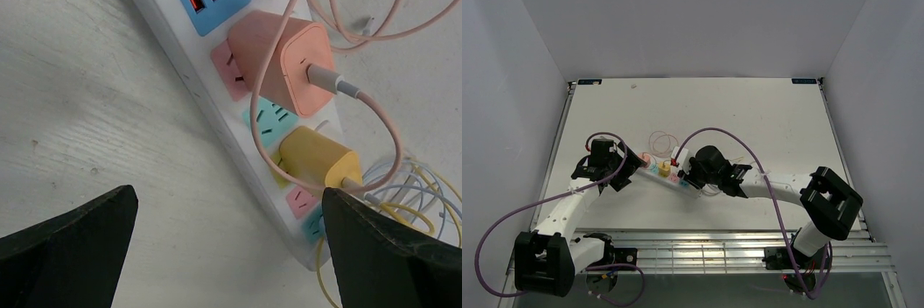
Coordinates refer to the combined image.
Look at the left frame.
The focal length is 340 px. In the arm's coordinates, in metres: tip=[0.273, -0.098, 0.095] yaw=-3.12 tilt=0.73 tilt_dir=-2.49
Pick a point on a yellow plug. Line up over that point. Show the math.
Yellow plug: pixel (316, 162)
Where the gripper would land: (155, 135)
Offset right in the picture ≈ 0.072 m
Offset up in the picture ≈ -0.013 m
Picture right, in the arm's axes = (cos(yaw), sin(yaw)) = (cos(-3.12), sin(-3.12)) = (-1.000, -0.022)
Picture up, in the arm's axes = (-sin(yaw), cos(yaw)) = (0.022, -1.000)
Move = offset right · picture right + offset up · picture up = 0.072 · (-1.000, -0.022) + (-0.013) · (0.022, -1.000) = (-0.072, 0.011) m
New position = tip + move = (0.273, -0.098) + (-0.072, 0.011) = (0.201, -0.087) m
Length of the move = √((-0.072)² + 0.011²) = 0.073 m
Lined up already (within 0.02 m)? 0.073 ≥ 0.02, so no
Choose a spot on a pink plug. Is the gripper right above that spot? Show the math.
Pink plug: pixel (286, 65)
Where the gripper would land: (155, 135)
Offset right in the picture ≈ 0.035 m
Offset up in the picture ≈ 0.050 m
Picture right, in the arm's axes = (cos(yaw), sin(yaw)) = (cos(-3.12), sin(-3.12)) = (-1.000, -0.022)
Picture up, in the arm's axes = (-sin(yaw), cos(yaw)) = (0.022, -1.000)
Move = offset right · picture right + offset up · picture up = 0.035 · (-1.000, -0.022) + 0.050 · (0.022, -1.000) = (-0.034, -0.051) m
New position = tip + move = (0.273, -0.098) + (-0.034, -0.051) = (0.239, -0.149) m
Length of the move = √((-0.034)² + (-0.051)²) = 0.061 m
Lined up (within 0.02 m)? 0.061 ≥ 0.02, so no
